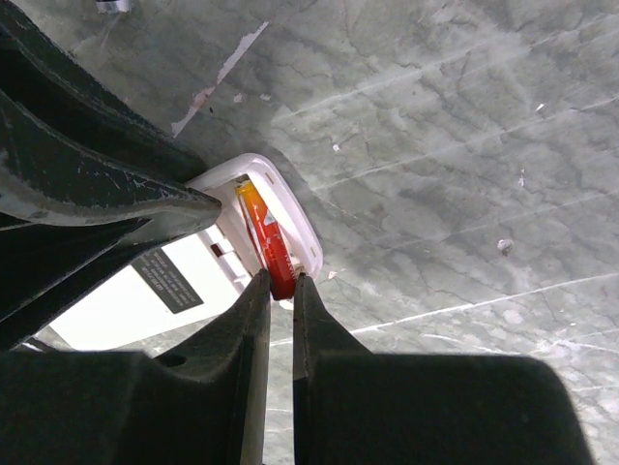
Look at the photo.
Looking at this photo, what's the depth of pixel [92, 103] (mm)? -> 92 mm
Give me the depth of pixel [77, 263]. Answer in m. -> 0.103 m
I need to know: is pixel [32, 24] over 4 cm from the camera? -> Yep
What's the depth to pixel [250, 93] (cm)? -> 13.6 cm
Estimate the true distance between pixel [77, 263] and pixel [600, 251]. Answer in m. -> 0.175 m
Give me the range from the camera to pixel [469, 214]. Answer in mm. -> 154 mm
